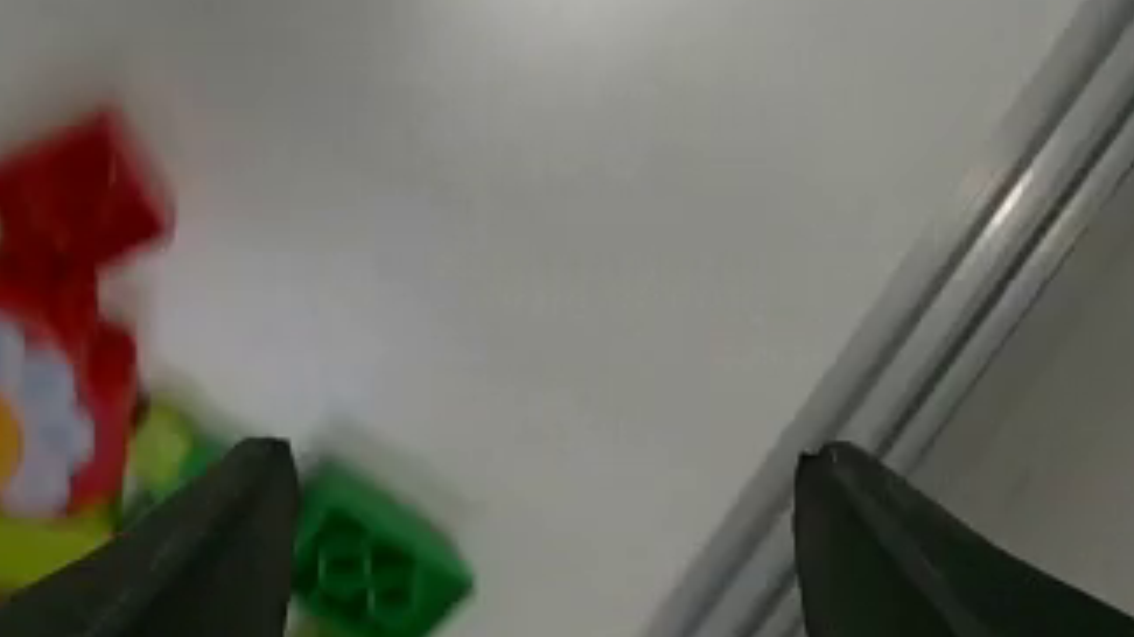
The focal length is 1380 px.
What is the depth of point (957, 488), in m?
0.41
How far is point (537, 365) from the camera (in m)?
0.37
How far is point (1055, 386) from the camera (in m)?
0.40
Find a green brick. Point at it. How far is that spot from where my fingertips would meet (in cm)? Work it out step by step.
Where the fingertips would meet: pixel (542, 469), depth ≈ 14.9 cm
Green brick: pixel (383, 575), depth ≈ 36.2 cm
Forward = object depth - fingertip depth = 36.2 - 14.9 = 21.3 cm
Right of the fingertips ≈ -4.6 cm
Down from the fingertips ≈ 5.9 cm
Straight-line distance = sqrt(forward^2 + right^2 + down^2) = sqrt(21.3^2 + (-4.6)^2 + 5.9^2) = 22.6 cm
